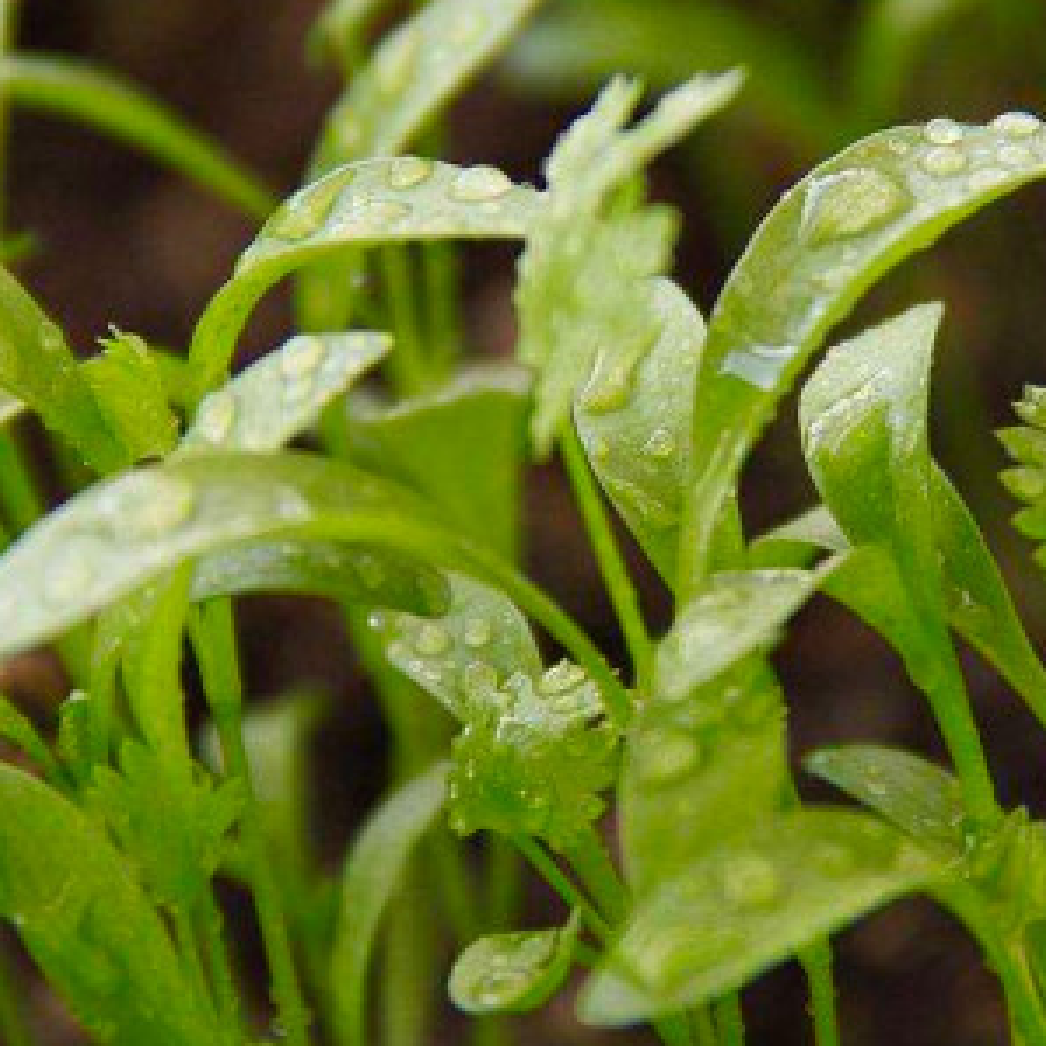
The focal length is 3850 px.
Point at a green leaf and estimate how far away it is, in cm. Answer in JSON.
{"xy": [169, 533], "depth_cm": 14.3}
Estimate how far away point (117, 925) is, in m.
0.16
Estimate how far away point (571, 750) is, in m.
0.17
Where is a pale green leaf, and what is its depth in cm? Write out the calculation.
Location: (750, 911)
Edge pixels: (578, 1002), (900, 834)
Size in pixels = √((900 - 578)² + (1002 - 834)²) = 363 px
True size ≈ 1.4 cm
Depth = focal length · true size / size in pixels = 3850 · 1.4 / 363 = 14.8 cm
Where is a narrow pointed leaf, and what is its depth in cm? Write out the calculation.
Location: (851, 260)
Edge pixels: (687, 533), (1019, 113)
Size in pixels = √((1019 - 687)² + (533 - 113)²) = 535 px
True size ≈ 2.2 cm
Depth = focal length · true size / size in pixels = 3850 · 2.2 / 535 = 15.8 cm
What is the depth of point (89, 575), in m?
0.14
